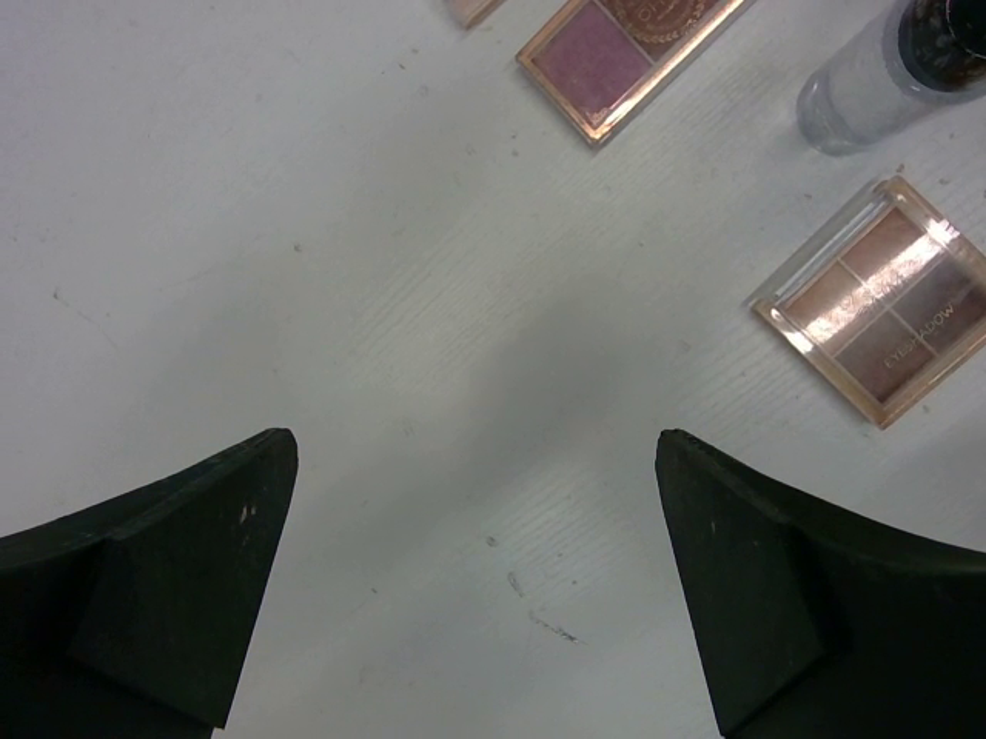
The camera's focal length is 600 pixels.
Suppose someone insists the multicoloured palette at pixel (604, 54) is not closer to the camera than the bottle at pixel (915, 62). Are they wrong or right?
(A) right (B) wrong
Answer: A
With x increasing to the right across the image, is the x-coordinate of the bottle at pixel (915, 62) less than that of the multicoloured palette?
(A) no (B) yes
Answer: A
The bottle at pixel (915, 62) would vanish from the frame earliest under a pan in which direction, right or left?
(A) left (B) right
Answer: A
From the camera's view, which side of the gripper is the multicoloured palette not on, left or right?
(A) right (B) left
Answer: B
